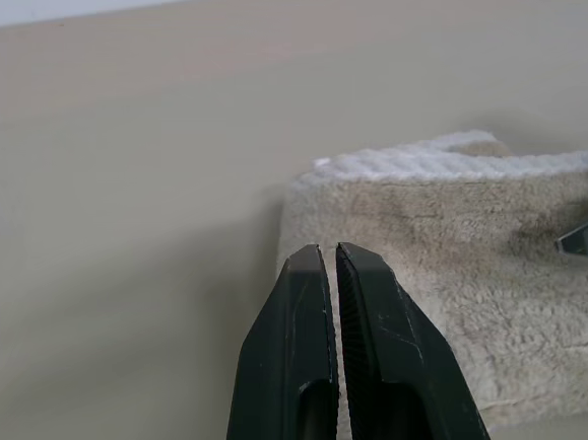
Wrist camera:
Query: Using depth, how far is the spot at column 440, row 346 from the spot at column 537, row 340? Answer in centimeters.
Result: 8.8 cm
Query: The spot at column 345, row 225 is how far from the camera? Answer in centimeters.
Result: 14.1 cm
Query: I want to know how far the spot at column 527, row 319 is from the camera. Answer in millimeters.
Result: 135 mm
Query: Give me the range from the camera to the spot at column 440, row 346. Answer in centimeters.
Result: 6.5 cm
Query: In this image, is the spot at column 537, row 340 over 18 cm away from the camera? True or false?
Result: False
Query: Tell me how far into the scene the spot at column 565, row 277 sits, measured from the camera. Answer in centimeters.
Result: 14.8 cm
